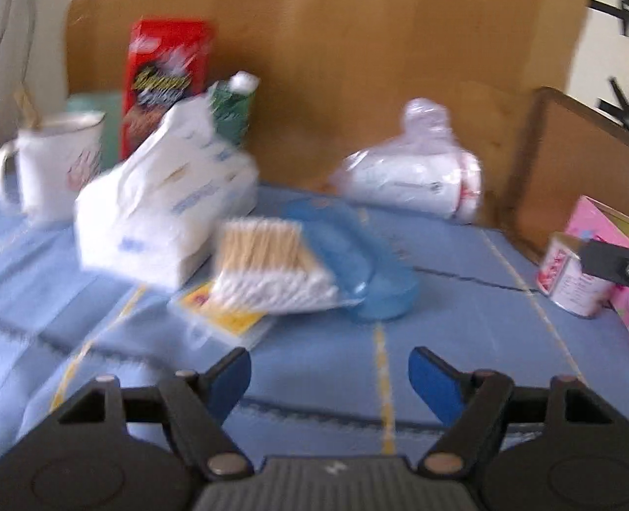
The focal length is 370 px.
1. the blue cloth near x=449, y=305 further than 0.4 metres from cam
nope
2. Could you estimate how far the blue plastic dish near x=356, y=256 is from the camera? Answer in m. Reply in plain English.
Its depth is about 0.240 metres.
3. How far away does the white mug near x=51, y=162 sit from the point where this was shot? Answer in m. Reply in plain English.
Maybe 0.238 metres.
